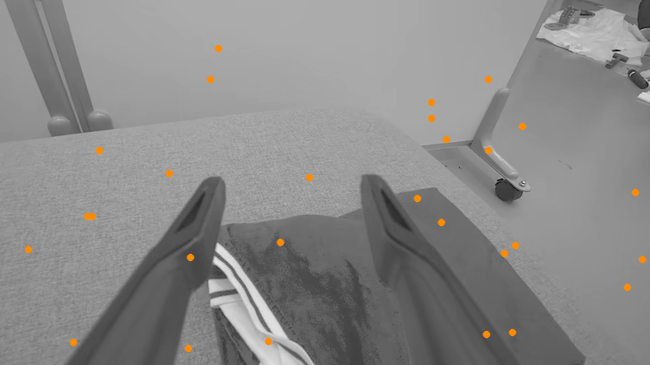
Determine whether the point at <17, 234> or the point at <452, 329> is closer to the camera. The point at <452, 329>.
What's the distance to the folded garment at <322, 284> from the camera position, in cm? 22.3cm.
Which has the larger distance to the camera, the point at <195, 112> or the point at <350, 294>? The point at <195, 112>.
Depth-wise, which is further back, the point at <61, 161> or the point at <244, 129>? The point at <244, 129>.
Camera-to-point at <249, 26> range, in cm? 61.4cm.
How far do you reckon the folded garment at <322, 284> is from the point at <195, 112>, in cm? 56.9cm.
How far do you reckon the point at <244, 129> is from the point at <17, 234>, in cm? 24.9cm.
